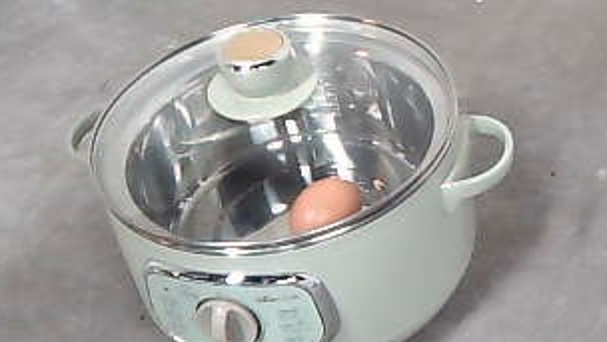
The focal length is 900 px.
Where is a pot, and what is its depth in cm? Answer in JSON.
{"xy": [284, 257], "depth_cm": 50.3}
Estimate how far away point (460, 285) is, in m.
0.644
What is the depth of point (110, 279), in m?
0.691
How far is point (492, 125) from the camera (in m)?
0.565
